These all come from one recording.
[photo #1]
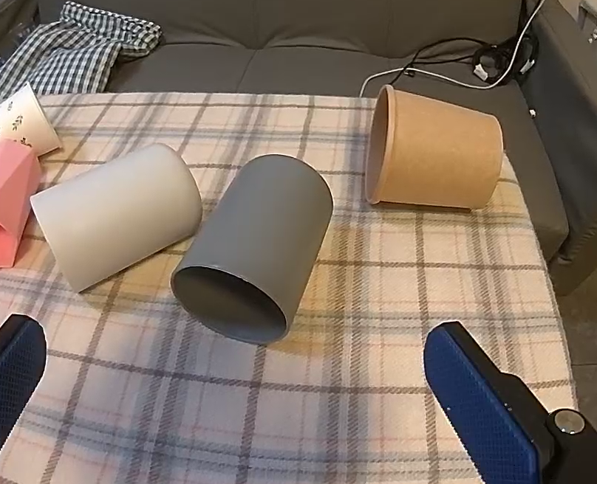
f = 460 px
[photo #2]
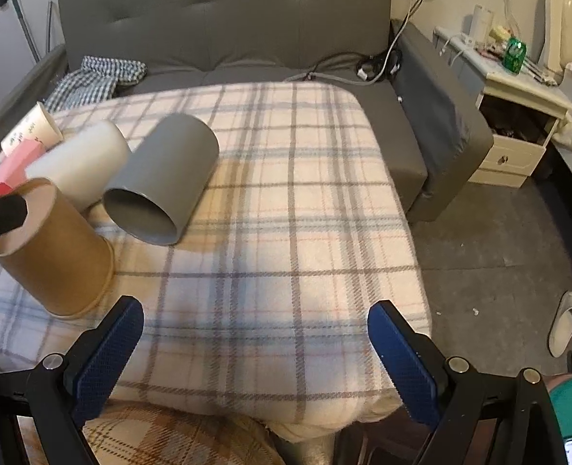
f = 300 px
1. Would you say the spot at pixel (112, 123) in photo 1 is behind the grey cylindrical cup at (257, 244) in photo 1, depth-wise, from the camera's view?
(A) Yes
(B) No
A
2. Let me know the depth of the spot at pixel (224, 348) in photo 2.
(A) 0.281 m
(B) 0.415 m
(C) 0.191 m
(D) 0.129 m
C
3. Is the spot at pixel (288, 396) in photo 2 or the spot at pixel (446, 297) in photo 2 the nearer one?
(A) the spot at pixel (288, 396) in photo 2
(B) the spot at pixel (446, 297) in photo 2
A
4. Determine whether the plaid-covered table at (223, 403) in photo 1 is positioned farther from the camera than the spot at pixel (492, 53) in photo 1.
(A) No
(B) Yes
A
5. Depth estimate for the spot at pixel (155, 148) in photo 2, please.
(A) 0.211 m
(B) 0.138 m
A
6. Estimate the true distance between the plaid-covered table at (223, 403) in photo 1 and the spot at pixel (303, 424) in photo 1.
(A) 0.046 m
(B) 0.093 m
A
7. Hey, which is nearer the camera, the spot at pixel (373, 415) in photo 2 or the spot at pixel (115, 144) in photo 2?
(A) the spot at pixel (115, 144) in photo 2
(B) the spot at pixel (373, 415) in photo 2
B
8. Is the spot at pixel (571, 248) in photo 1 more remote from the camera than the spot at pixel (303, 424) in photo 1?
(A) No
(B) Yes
B
